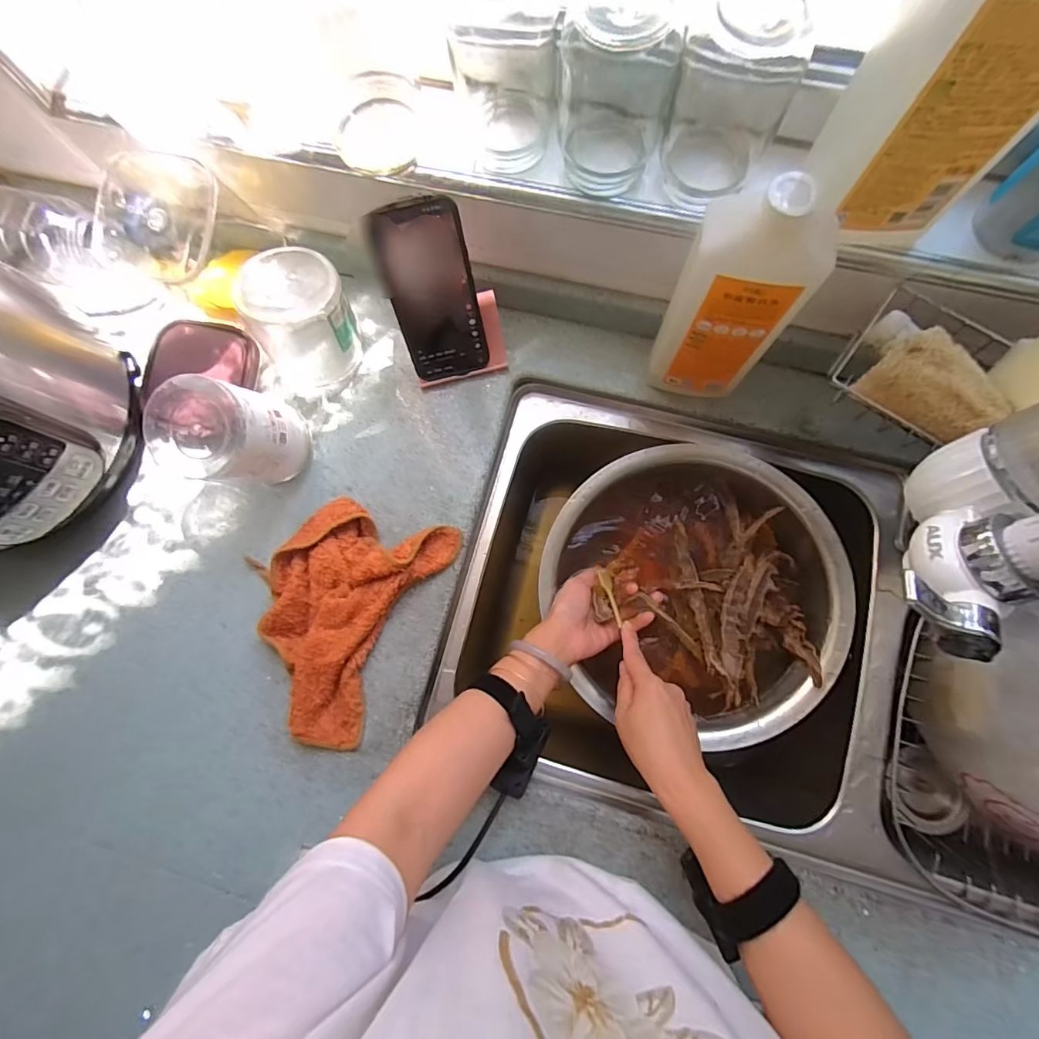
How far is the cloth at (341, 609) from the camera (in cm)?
47.0
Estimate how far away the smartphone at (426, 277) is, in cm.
45.6
